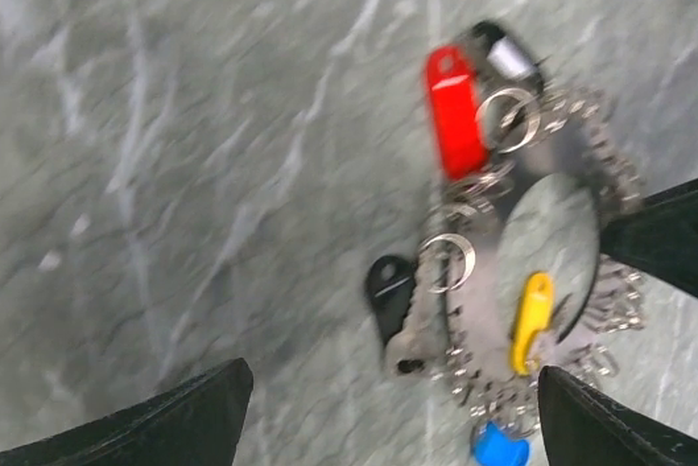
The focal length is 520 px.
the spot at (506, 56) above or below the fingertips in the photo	above
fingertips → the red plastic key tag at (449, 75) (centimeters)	10.8
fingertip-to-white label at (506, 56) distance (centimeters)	13.4
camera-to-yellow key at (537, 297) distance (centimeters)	24.2
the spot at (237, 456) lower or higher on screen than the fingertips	lower
